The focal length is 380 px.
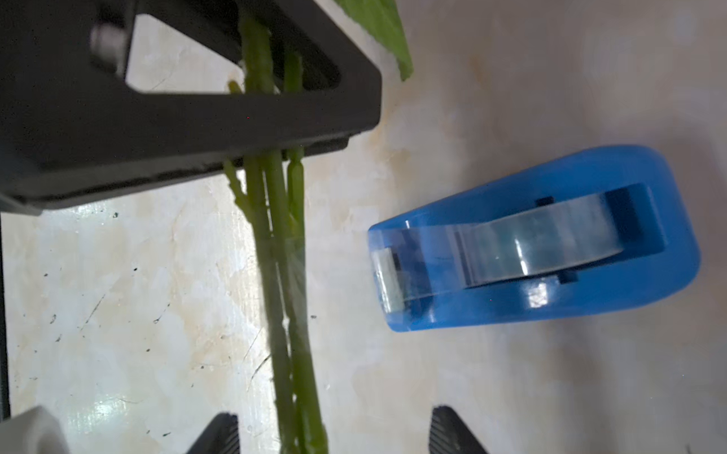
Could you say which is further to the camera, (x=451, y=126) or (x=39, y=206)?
(x=451, y=126)

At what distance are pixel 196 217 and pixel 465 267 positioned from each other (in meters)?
0.168

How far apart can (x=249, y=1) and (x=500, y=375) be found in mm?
183

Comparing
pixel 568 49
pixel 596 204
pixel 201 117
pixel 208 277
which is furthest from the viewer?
pixel 208 277

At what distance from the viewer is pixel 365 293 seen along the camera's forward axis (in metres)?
0.209

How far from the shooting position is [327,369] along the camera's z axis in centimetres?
21.3

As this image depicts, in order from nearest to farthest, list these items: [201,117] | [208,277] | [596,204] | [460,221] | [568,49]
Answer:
1. [201,117]
2. [596,204]
3. [460,221]
4. [568,49]
5. [208,277]

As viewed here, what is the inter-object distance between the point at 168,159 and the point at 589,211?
0.128 m

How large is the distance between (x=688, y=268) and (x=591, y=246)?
0.113 ft

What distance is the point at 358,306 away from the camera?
21.0 cm

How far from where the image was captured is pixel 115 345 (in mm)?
248

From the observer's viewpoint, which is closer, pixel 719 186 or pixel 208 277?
pixel 719 186

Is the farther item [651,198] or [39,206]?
[651,198]

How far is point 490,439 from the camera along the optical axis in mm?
192

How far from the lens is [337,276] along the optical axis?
8.38 inches

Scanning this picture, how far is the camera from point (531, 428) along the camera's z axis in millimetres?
188

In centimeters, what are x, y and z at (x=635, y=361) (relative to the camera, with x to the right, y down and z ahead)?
(11.9, 5.6, 18.0)

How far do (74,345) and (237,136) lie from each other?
0.910ft

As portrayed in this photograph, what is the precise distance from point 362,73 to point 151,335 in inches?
8.98

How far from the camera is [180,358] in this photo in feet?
0.772

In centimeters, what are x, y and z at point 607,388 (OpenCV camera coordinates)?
(10.9, 6.8, 18.2)

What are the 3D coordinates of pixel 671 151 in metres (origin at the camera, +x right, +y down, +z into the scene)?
(0.135, -0.031, 0.179)

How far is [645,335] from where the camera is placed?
7.05 inches
